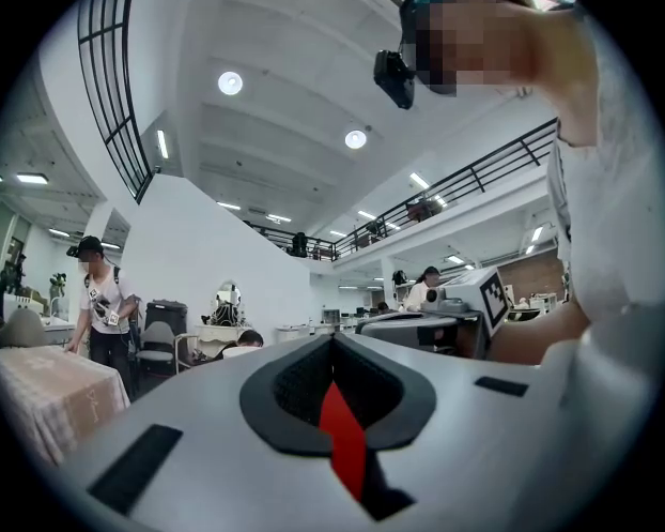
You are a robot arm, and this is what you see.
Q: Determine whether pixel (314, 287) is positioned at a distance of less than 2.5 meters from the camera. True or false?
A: false
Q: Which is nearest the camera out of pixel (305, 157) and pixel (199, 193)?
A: pixel (199, 193)
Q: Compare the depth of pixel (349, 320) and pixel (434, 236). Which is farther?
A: pixel (349, 320)
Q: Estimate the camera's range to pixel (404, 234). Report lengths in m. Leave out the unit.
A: 3.54
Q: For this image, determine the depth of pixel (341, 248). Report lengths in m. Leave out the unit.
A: 5.95
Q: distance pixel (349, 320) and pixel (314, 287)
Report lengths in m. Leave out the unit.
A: 1.92
